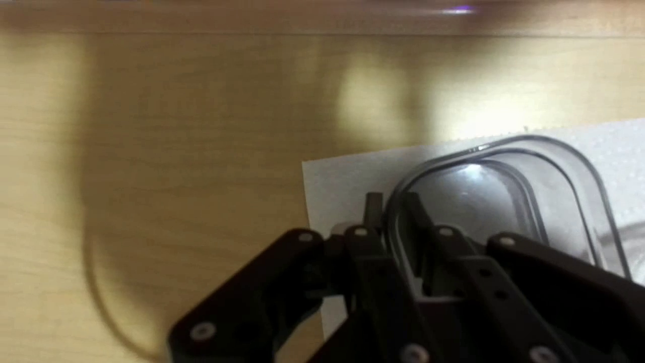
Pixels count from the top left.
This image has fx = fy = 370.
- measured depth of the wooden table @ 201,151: 21 centimeters
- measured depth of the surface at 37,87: 22 centimeters
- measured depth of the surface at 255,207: 21 centimeters
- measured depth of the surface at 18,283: 23 centimeters
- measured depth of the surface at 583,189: 18 centimeters
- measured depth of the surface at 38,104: 22 centimeters
